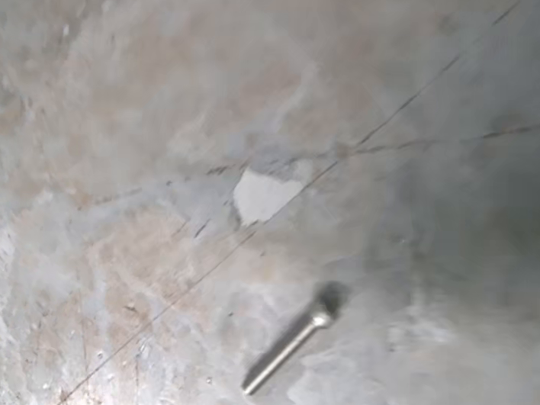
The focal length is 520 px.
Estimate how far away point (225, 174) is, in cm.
15.4
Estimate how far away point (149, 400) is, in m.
0.16
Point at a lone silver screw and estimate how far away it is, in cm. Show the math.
Location: (292, 337)
Endpoints: (247, 395), (343, 285)
Span in pixels = sqrt((343 - 247)^2 + (395 - 285)^2) = 146 px
Physical span: about 4.2 cm
Distance = focal length * physical span / span in pixels = 520 * 4.2 / 146 = 15.0 cm
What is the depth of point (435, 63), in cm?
14.2
